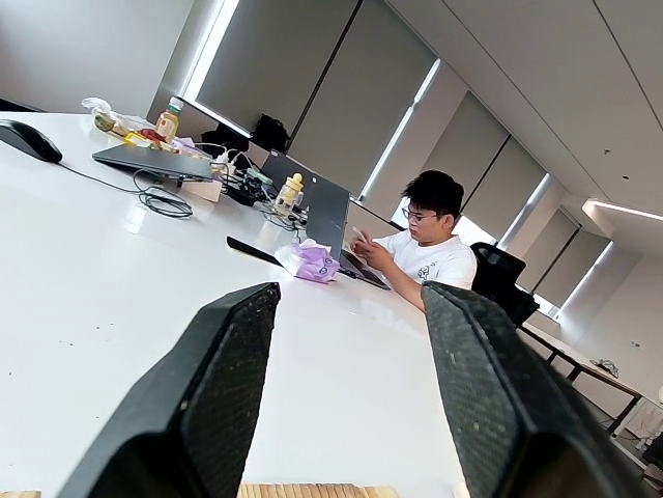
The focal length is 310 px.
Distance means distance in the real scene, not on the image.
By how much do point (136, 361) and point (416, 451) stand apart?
293mm

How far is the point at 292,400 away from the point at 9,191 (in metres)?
0.423

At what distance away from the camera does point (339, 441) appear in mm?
295

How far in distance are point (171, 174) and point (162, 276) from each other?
431 millimetres

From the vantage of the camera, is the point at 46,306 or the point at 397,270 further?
the point at 397,270

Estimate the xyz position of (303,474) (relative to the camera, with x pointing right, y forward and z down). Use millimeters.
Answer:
(-30, 241, 157)

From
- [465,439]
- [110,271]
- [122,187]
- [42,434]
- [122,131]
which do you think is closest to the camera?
[465,439]

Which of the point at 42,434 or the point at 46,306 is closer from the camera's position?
the point at 42,434

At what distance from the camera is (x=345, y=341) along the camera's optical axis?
510 mm

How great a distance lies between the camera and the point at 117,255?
0.378m

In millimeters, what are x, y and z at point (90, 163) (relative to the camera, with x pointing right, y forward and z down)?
(-501, 625, -210)

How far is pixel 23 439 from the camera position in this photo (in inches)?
6.47

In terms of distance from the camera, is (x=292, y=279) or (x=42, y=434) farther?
(x=292, y=279)

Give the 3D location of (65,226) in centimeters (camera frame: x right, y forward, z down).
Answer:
(-33.0, 37.4, -5.1)

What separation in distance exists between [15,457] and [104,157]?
0.699m

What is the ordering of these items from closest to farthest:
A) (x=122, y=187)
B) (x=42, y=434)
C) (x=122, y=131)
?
(x=42, y=434) < (x=122, y=187) < (x=122, y=131)

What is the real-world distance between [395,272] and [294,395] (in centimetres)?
86.6

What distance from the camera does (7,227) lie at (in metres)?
0.313

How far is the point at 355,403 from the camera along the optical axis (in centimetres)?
36.7

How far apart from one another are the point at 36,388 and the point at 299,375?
0.223 metres

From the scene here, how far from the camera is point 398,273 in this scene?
1141mm

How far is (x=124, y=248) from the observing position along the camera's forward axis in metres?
0.403

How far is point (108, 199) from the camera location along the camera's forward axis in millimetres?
517
